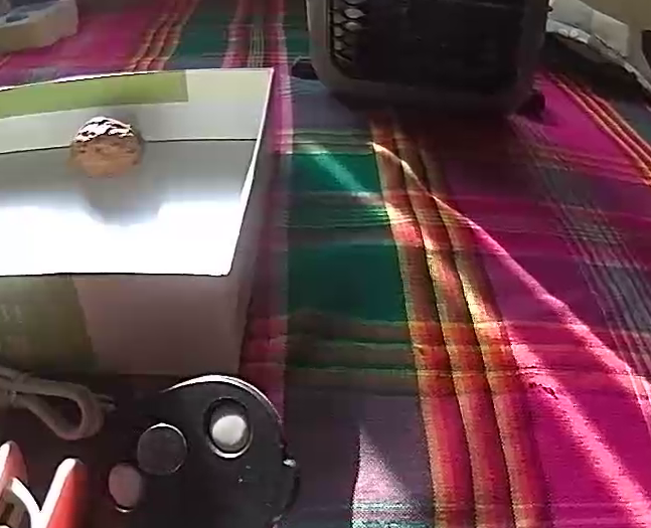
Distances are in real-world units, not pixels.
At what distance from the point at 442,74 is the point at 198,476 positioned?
240mm

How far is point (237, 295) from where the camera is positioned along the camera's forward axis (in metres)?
0.15

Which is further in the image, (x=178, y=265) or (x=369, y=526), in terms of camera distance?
(x=178, y=265)

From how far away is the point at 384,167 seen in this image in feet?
0.87

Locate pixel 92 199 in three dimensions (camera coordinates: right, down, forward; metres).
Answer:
(-0.091, -0.028, 0.234)

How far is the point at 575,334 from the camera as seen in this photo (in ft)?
0.61

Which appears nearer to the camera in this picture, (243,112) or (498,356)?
(498,356)

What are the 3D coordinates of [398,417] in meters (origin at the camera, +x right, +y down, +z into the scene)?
(0.019, 0.039, 0.155)

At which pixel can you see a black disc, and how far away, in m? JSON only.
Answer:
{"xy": [208, 466], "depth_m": 0.119}

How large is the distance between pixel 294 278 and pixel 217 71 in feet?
0.36

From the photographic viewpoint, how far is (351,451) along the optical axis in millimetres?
147

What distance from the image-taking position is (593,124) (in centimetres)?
33.9

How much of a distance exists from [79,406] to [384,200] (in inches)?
5.61

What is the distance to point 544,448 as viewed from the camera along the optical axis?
150mm

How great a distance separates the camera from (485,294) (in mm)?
199

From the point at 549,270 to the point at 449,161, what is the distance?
3.16 inches

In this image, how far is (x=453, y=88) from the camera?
0.976 ft

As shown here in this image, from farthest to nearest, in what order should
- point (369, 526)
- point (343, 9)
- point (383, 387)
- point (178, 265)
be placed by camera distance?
point (343, 9), point (178, 265), point (383, 387), point (369, 526)
